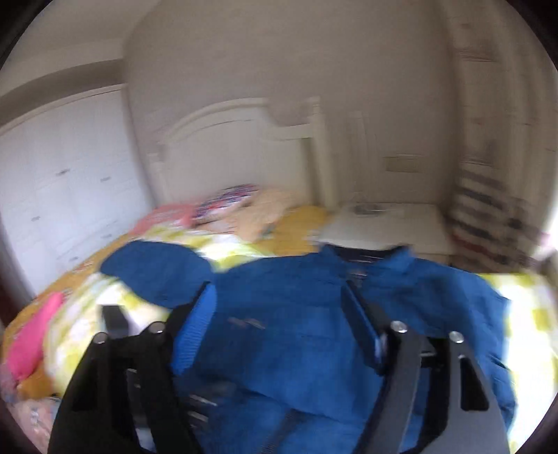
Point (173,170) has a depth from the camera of 149.7 centimetres.
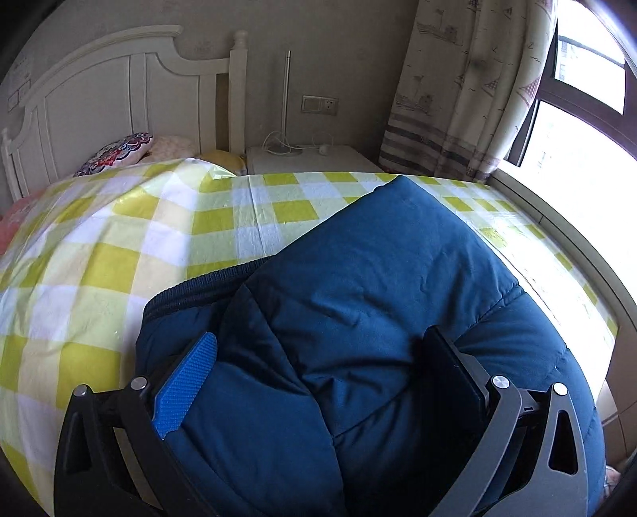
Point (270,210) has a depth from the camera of 32.0 centimetres.
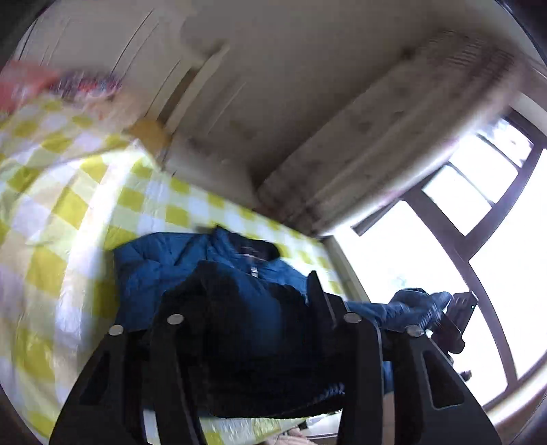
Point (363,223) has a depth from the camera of 128.9 centimetres.
